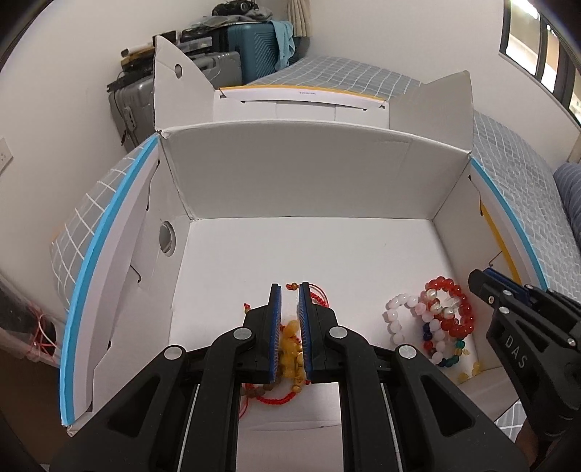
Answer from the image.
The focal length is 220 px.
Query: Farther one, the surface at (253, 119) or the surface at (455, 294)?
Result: the surface at (455, 294)
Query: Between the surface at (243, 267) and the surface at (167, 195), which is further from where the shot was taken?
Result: the surface at (243, 267)
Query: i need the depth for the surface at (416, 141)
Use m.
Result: 0.177 m
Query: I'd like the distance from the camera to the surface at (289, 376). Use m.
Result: 0.155 m
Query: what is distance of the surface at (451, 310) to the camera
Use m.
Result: 0.180 m
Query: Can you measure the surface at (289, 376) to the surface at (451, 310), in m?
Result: 0.177 m
